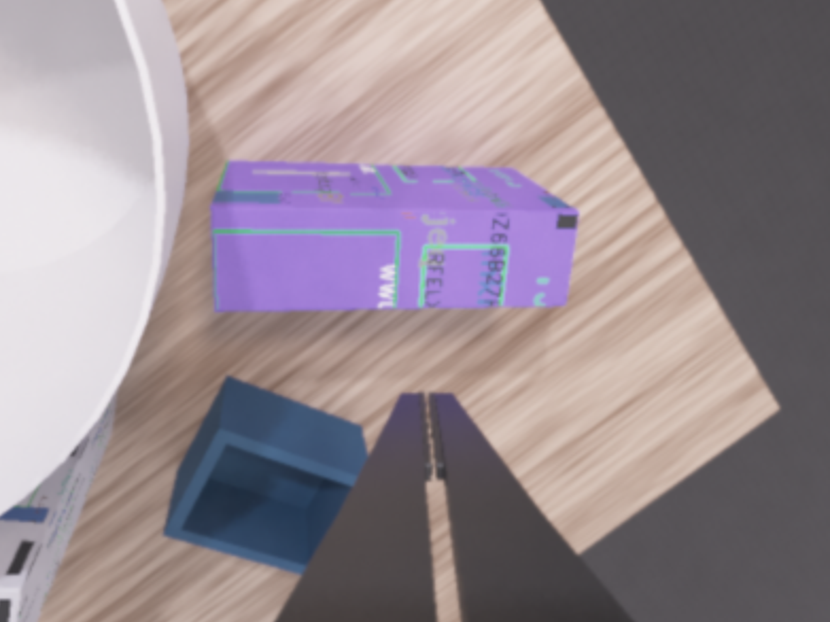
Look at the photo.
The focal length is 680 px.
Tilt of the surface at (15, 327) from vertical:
11 deg
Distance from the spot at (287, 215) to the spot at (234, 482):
18.1 centimeters
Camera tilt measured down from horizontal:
64 deg
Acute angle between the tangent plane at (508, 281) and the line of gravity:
90 deg
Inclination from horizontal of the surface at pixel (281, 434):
90 deg
